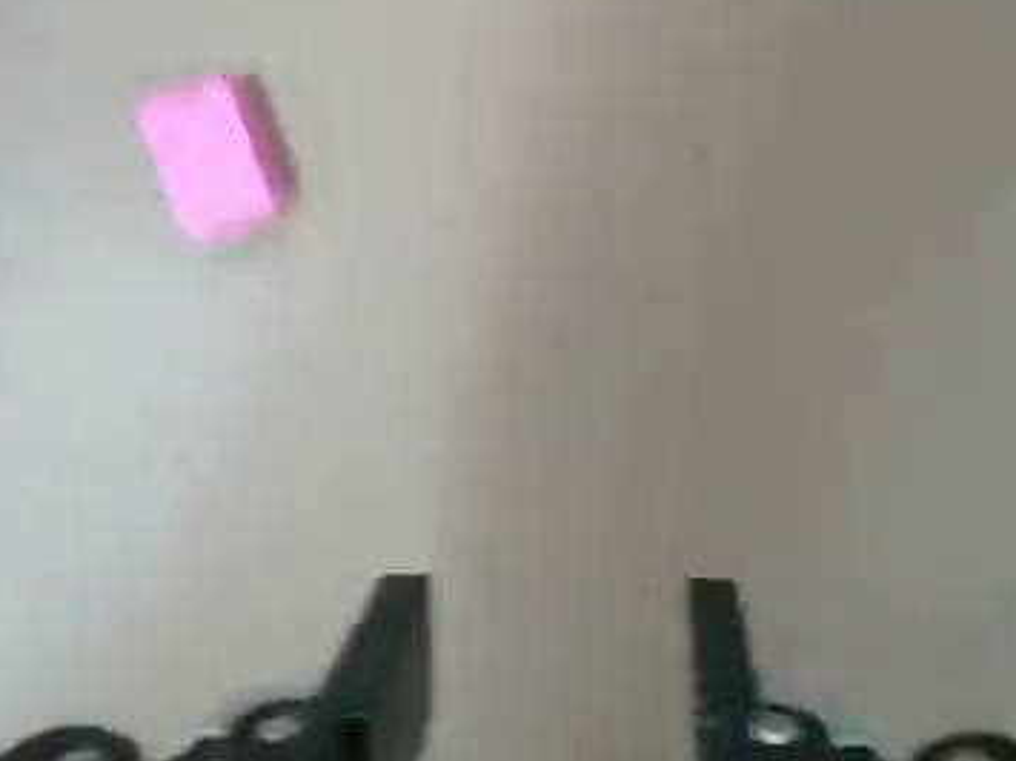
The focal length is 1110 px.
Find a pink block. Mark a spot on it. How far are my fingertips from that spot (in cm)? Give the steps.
Where the fingertips would meet: at (561, 633), depth ~ 15.6 cm
Pink block: at (204, 127), depth ~ 26.0 cm
Forward = object depth - fingertip depth = 26.0 - 15.6 = 10.4 cm
Right of the fingertips ~ -8.9 cm
Down from the fingertips ~ -8.5 cm
Total distance = sqrt(forward**2 + right**2 + down**2) = sqrt(10.4**2 + (-8.9)**2 + (-8.5)**2) = 16.1 cm
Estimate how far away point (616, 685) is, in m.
0.292
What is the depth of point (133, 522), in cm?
28.3
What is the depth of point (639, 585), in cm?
28.9
